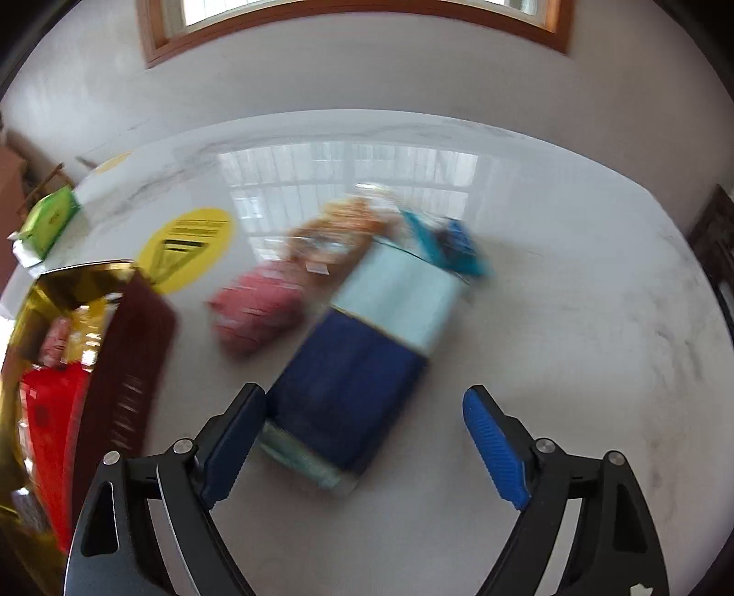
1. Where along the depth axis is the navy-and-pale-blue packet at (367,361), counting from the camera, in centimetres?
Estimated at 11.5 centimetres.
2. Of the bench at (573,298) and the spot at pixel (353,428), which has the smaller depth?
That would be the spot at pixel (353,428).
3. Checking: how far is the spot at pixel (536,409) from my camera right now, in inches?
Approximately 4.8 inches.
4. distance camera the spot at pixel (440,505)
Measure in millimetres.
It's 101 millimetres away.
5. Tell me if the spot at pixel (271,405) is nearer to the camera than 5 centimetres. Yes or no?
no
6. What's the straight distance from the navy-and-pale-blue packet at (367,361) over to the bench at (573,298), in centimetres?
Roughly 15.7 centimetres.
